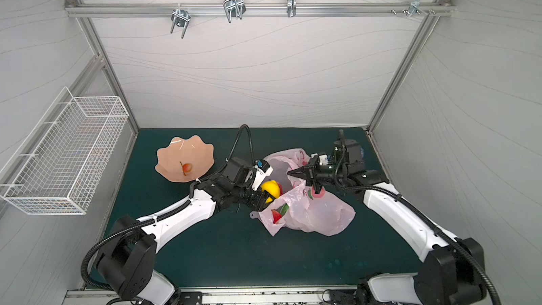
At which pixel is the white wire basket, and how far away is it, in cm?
(55, 173), 68.5 cm
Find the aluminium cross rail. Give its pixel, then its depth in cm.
(72, 9), 78.8 cm
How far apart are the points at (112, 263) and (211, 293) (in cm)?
43.7
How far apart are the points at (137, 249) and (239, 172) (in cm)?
30.6
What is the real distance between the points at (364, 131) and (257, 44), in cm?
71.3
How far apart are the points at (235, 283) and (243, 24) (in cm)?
89.1
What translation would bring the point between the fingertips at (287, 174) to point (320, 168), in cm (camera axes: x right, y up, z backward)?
8.1, 2.3, 7.6
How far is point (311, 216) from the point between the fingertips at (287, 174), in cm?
14.9
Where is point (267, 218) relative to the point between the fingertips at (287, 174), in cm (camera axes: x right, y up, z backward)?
-6.7, -14.4, 0.1
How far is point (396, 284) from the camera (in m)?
0.559
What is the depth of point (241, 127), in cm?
68.5
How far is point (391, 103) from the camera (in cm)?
113.9
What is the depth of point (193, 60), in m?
0.993
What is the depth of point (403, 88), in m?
1.054
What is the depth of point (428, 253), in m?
0.447
